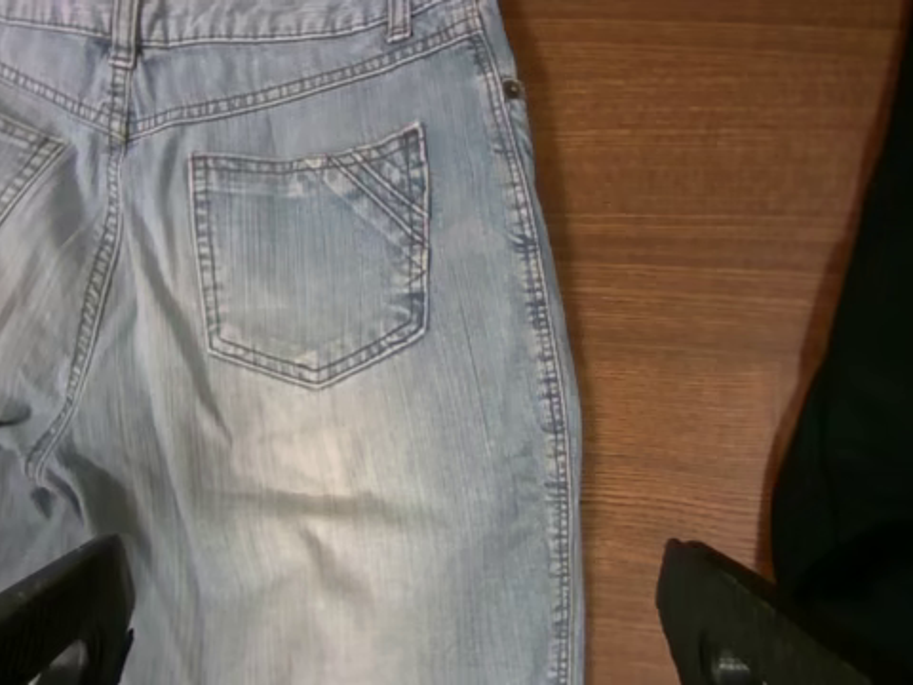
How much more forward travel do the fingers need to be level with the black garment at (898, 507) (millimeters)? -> 138 millimeters.
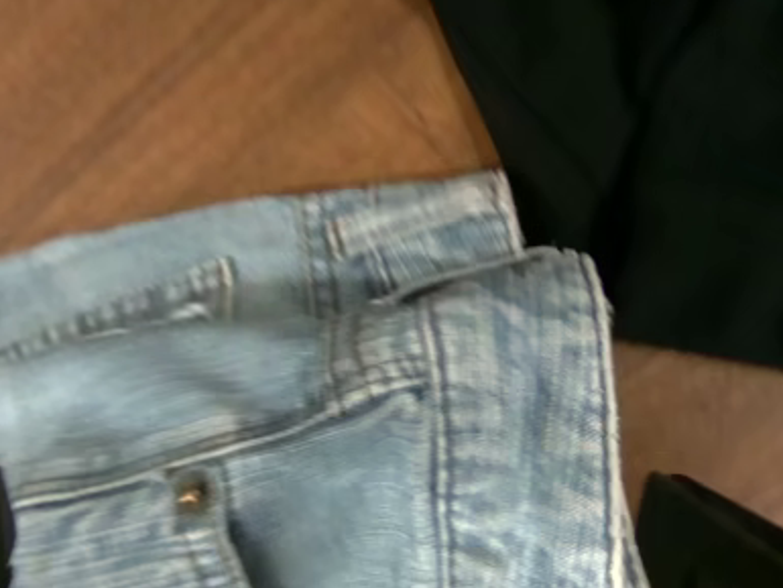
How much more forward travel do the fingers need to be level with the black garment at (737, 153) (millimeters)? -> 96 millimeters.
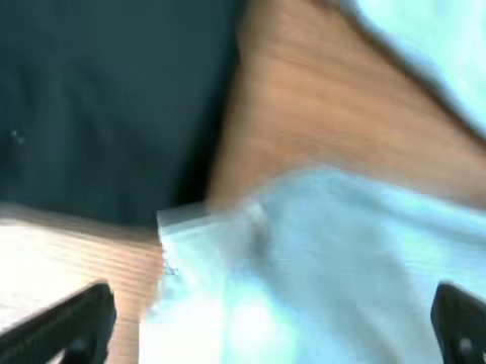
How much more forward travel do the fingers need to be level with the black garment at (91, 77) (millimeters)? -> 45 millimeters.
